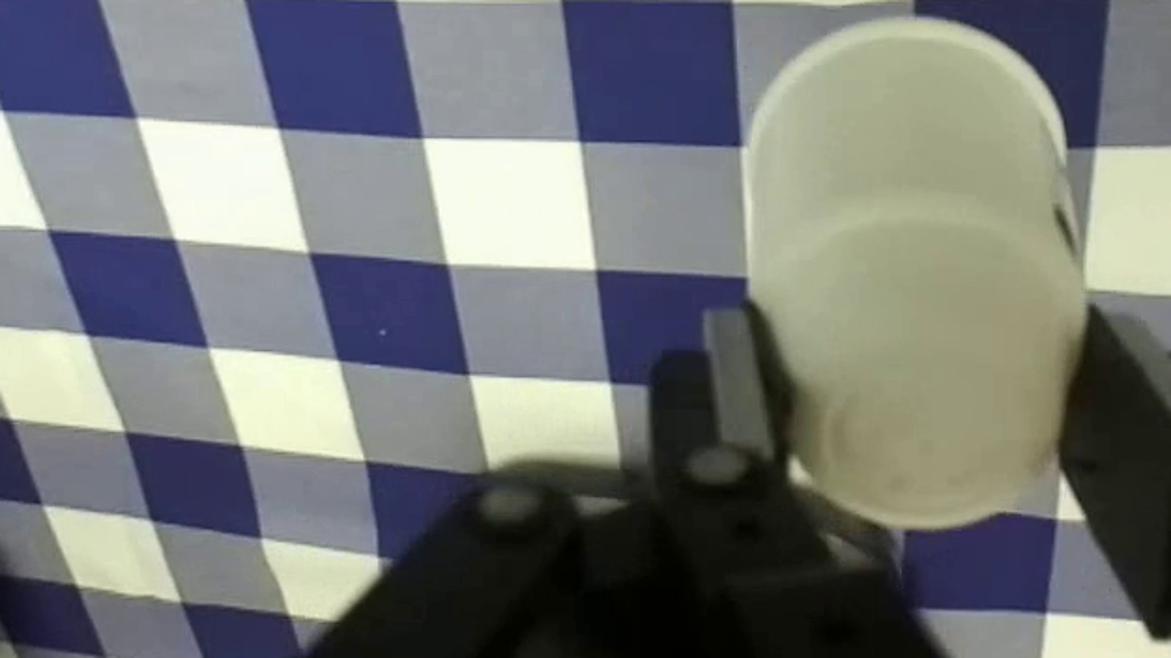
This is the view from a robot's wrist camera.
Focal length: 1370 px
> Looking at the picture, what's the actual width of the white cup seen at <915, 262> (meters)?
~0.04 m
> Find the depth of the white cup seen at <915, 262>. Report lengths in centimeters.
~15 cm
